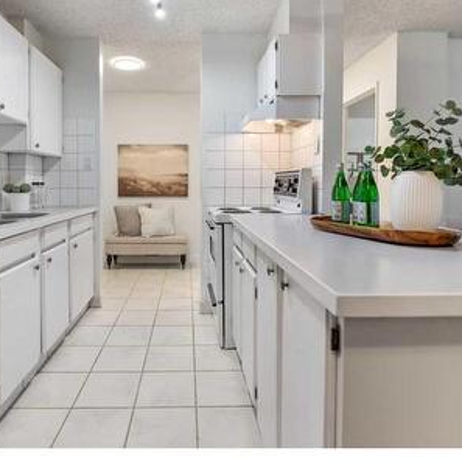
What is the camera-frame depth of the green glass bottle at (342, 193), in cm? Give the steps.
Edge pixels: (342, 164), (340, 221)
Physical size across the line of sight ~ 25.7 cm
Size in pixels = sqrt((342 - 340)**2 + (221 - 164)**2) = 57 px
Focal length ~ 390 px
Depth = focal length * physical size / size in pixels = 390 * 25.7 / 57 = 175.8 cm
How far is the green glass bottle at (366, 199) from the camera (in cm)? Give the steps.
Edge pixels: (367, 165), (366, 226)
Physical size across the line of sight ~ 24.1 cm
Size in pixels = sqrt((367 - 366)**2 + (226 - 165)**2) = 61 px
Depth = focal length * physical size / size in pixels = 390 * 24.1 / 61 = 154.1 cm
